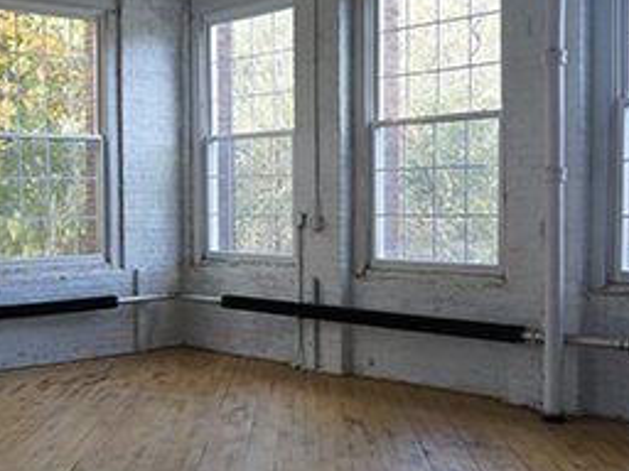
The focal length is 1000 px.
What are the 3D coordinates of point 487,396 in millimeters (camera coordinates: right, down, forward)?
(1084, 1026, 6581)

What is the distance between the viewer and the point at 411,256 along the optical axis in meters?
7.12

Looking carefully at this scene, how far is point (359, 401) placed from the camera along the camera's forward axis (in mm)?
6428

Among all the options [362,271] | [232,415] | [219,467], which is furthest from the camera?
[362,271]

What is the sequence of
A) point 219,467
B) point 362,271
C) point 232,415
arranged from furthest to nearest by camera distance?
point 362,271
point 232,415
point 219,467

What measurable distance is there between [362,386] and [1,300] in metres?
2.74

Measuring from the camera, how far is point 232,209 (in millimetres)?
8337

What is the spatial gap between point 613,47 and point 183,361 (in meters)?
3.84

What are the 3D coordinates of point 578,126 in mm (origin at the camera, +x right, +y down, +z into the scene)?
(1489, -622, 6061)

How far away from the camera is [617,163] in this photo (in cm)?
603

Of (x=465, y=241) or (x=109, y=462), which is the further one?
(x=465, y=241)

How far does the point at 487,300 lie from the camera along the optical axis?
6.56m

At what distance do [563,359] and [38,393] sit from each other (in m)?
3.29

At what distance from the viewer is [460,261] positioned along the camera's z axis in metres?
6.81

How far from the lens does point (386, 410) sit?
614cm

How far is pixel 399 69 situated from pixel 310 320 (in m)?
1.92

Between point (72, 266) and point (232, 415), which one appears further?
point (72, 266)

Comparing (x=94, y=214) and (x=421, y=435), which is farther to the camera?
(x=94, y=214)

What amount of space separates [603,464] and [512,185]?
2.01 meters

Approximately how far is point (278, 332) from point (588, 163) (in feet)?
9.25

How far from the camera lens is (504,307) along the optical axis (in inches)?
255

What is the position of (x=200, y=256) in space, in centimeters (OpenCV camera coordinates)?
(-97, 18, 849)

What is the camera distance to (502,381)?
6.55m
